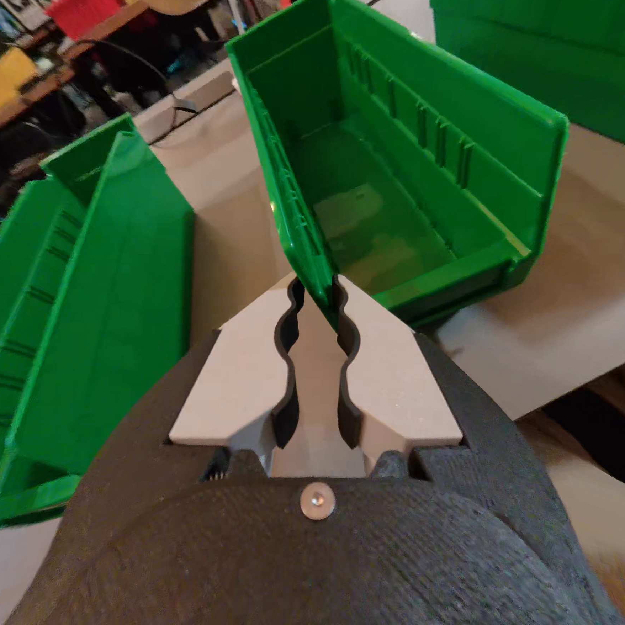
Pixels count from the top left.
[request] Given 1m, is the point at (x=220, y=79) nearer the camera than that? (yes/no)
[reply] Yes.
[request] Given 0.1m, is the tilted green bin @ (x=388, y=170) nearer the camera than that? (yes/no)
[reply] No.
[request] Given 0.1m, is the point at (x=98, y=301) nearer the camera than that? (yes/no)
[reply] No.
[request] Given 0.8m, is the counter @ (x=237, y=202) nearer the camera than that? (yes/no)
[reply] Yes.
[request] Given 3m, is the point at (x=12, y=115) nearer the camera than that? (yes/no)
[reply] Yes.
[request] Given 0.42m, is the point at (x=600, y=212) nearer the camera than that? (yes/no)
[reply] Yes.
